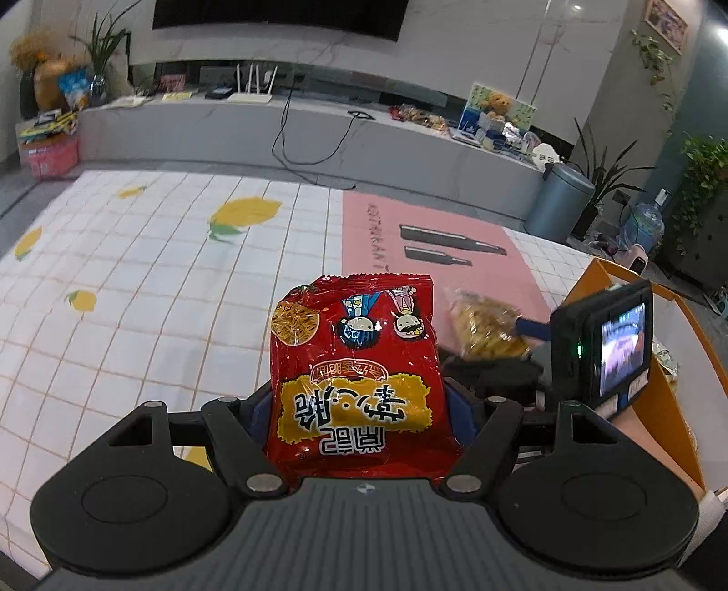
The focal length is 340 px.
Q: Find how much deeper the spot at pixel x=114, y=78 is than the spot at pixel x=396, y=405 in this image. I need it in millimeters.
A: approximately 964 mm
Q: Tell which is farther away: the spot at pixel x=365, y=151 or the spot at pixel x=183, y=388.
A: the spot at pixel x=365, y=151
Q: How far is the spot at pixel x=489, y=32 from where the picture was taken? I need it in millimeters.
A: approximately 1140 mm
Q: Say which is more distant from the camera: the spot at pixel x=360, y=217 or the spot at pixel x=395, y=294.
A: the spot at pixel x=360, y=217
